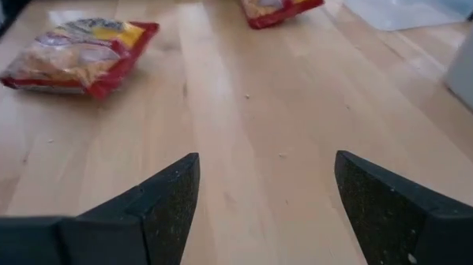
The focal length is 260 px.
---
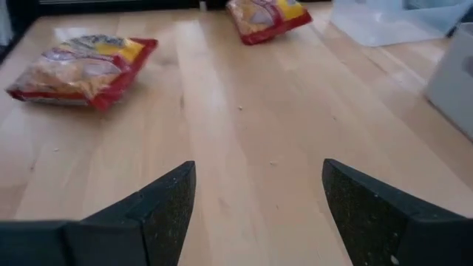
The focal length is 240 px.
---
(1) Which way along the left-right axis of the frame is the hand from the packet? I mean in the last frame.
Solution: right
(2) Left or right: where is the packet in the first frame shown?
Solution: left
